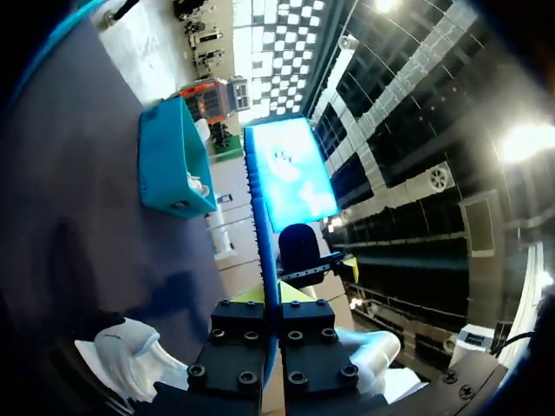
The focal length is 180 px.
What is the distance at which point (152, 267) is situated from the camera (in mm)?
341

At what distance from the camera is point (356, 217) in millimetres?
6404

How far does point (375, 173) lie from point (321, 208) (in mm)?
4389

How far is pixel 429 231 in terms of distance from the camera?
351.2 centimetres

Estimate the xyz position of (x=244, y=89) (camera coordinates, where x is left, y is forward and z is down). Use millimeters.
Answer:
(534, 2550, -2055)

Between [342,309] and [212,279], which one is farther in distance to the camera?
[342,309]

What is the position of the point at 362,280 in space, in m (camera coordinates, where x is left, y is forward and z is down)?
(-3.468, 6.465, 2.751)

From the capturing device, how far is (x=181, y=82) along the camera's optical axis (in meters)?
3.241

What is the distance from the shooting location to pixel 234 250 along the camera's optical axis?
2206 millimetres

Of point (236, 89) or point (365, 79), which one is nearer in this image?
point (236, 89)

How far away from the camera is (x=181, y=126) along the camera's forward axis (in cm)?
39.3

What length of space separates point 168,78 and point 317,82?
19.050ft

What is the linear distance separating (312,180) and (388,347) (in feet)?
4.814

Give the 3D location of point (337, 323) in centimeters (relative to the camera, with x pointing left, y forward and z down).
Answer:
(-80.8, 198.4, 146.0)

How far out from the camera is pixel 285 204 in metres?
1.609

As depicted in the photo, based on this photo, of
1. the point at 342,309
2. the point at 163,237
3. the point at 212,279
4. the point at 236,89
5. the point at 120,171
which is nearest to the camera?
the point at 120,171

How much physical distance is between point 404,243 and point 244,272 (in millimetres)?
4764

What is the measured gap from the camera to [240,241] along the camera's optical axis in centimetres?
224.9

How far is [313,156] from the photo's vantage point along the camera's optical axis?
165.7cm

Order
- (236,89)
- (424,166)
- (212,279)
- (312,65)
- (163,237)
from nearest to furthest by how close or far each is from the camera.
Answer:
(163,237)
(212,279)
(236,89)
(424,166)
(312,65)

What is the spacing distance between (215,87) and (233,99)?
388mm

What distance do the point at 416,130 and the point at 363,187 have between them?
2829mm

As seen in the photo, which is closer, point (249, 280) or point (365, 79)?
point (249, 280)
